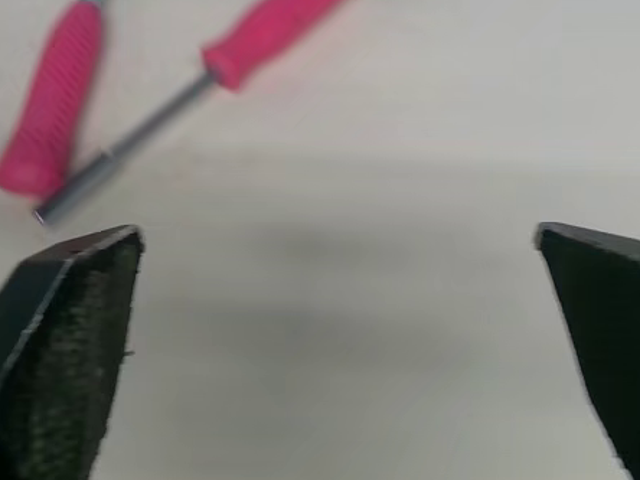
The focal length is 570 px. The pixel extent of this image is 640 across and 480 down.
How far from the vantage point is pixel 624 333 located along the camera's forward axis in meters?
0.079

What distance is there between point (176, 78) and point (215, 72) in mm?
21

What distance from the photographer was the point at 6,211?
19.8 cm

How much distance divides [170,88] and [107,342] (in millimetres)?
173

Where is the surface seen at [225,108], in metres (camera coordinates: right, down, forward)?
(-0.038, -0.053, 0.224)

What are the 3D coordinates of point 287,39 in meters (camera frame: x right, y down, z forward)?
(-0.014, -0.085, 0.236)

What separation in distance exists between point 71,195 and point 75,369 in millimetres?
146

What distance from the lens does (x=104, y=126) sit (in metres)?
0.220

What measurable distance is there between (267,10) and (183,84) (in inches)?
1.83

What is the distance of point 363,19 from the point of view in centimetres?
25.1

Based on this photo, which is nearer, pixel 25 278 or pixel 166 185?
pixel 25 278

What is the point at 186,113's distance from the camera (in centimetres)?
22.3

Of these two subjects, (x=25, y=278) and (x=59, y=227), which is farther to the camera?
(x=59, y=227)

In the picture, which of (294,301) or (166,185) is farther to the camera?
(166,185)

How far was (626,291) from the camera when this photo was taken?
0.258ft

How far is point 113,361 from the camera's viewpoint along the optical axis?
8.1 centimetres

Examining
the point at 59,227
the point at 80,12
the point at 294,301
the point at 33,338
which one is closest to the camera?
the point at 33,338

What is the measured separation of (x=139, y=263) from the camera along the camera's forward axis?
9.7 centimetres

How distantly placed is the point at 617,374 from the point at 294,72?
0.184 m

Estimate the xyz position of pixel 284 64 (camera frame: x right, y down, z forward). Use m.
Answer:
(-0.015, -0.075, 0.236)

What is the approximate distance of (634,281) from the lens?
77 mm

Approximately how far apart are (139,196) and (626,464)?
0.168 metres

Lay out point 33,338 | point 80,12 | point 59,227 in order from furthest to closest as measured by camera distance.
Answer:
1. point 80,12
2. point 59,227
3. point 33,338
